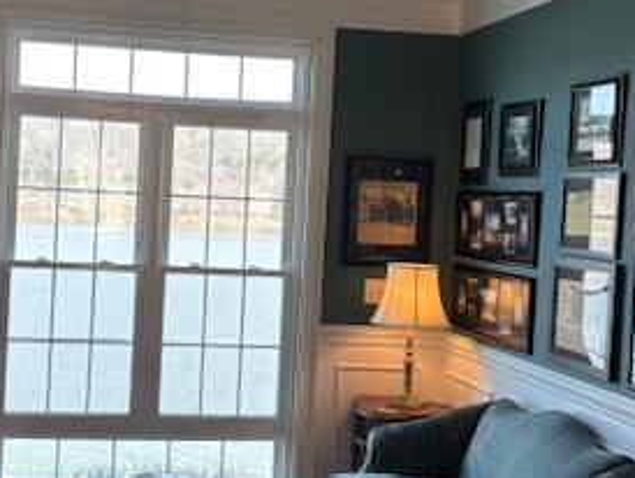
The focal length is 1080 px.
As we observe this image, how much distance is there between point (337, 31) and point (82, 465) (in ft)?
8.43

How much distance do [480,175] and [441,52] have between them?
29.6 inches

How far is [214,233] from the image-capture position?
5.55 metres

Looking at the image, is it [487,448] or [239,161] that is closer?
[487,448]

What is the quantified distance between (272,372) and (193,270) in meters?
0.68

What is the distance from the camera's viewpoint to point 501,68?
518cm

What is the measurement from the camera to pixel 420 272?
17.1ft

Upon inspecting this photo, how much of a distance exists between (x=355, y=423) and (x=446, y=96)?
1746 millimetres

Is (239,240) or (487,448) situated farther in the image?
(239,240)

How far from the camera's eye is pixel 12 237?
5326 millimetres

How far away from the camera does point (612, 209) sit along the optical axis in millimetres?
4106

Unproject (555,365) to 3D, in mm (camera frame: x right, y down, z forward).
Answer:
(957, 512, 4467)

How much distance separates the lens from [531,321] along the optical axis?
469cm

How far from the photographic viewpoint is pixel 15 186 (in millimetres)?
5304

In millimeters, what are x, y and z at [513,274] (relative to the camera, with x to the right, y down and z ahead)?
(865, 160, 4888)

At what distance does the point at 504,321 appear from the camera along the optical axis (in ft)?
16.3

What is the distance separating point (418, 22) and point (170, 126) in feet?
4.53

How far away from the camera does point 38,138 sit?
5321 mm

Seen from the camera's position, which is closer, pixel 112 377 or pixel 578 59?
pixel 578 59

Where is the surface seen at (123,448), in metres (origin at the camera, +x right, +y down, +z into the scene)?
(-1.00, 1.08, 5.51)

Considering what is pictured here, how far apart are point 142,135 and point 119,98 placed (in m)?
0.22
